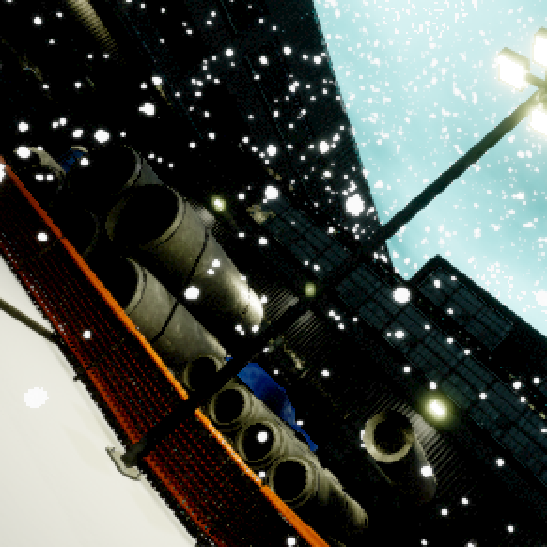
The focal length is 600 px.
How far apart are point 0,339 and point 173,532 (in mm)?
3719

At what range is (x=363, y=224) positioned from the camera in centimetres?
4196

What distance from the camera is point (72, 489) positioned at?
7.65 m

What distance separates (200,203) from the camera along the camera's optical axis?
2501cm

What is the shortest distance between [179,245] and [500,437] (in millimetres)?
10413

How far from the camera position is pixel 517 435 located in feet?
54.4

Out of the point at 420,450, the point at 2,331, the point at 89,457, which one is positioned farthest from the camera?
the point at 420,450

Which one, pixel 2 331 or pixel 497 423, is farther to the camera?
pixel 497 423

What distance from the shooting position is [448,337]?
18.8 meters

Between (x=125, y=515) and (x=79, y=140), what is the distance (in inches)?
819

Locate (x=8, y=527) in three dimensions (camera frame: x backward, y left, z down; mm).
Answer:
(-6089, 2227, 2231)

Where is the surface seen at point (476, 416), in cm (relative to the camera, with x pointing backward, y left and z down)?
(-1725, -612, 427)

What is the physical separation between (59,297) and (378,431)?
272 inches

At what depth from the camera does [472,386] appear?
17732 mm

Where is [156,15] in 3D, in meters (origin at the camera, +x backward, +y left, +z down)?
(-24.80, 4.28, -10.17)

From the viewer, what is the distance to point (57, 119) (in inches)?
997

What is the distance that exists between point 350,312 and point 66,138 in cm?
1375

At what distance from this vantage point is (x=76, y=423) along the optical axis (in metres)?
9.52

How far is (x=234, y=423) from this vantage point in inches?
526

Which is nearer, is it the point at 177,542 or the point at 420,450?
the point at 177,542

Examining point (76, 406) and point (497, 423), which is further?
point (497, 423)

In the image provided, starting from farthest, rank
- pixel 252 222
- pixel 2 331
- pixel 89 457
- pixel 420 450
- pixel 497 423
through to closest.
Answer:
pixel 252 222, pixel 497 423, pixel 420 450, pixel 2 331, pixel 89 457

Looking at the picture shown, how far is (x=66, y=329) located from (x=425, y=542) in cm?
953
